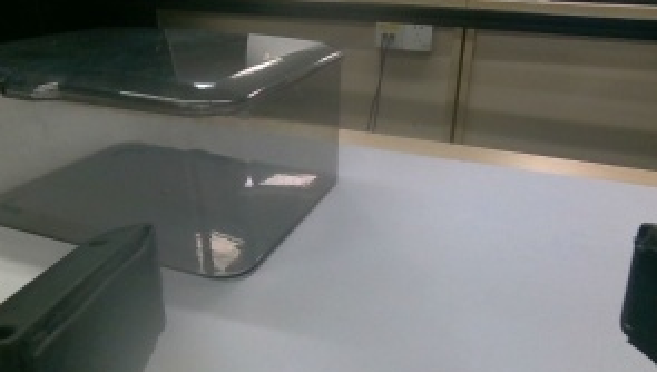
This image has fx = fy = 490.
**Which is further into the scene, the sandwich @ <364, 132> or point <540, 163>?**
Not in the image

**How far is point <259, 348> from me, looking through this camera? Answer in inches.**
8.7

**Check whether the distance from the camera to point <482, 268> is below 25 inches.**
Yes

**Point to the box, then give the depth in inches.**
<132, 130>, 9.7 inches

